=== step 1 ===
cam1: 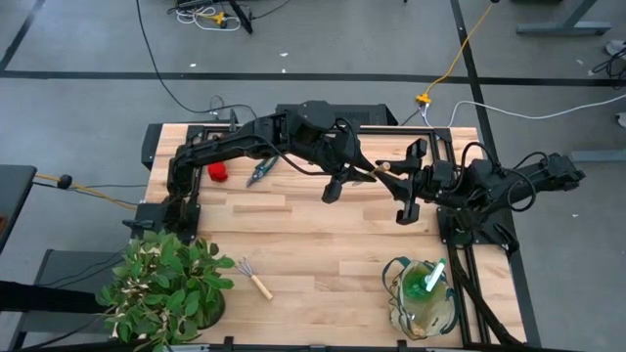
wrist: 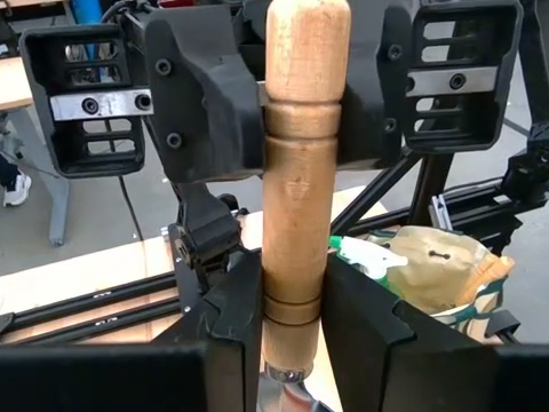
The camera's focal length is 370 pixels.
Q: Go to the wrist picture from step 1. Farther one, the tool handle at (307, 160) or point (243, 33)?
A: point (243, 33)
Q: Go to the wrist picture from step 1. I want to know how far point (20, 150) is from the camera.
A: 2468 millimeters
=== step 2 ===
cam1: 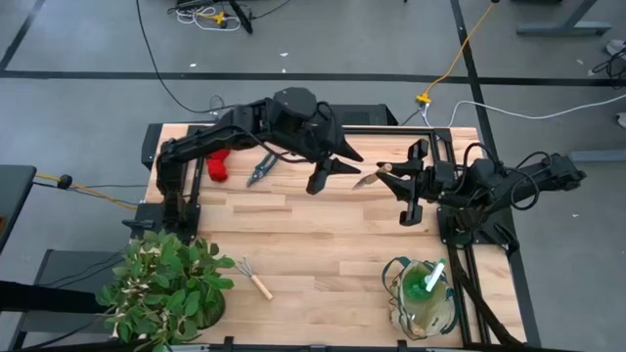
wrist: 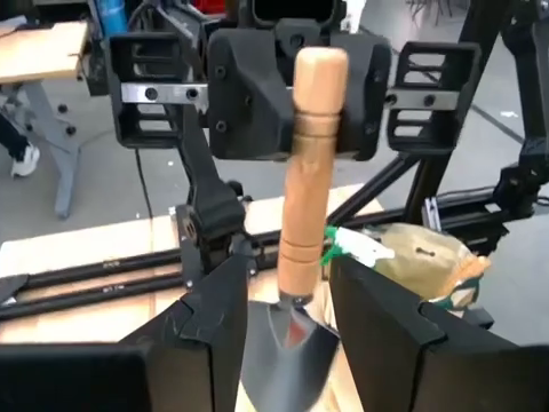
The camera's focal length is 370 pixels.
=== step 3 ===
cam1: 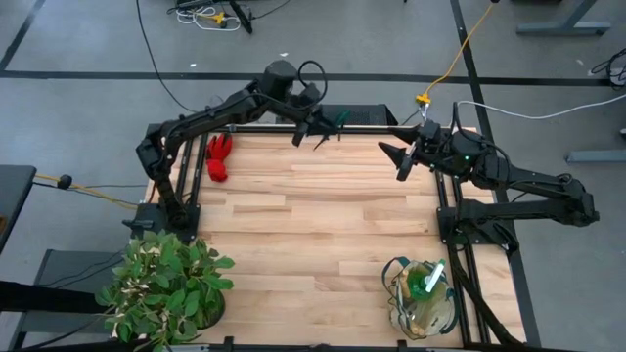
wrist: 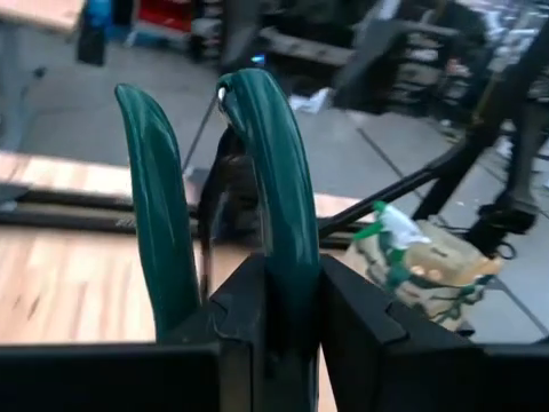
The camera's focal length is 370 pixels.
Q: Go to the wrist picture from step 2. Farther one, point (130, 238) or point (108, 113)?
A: point (108, 113)
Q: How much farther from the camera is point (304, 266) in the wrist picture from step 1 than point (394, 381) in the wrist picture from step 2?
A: 24 millimeters
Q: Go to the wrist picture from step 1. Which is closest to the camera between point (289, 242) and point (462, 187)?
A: point (289, 242)
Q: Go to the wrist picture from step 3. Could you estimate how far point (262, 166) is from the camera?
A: 83 millimeters
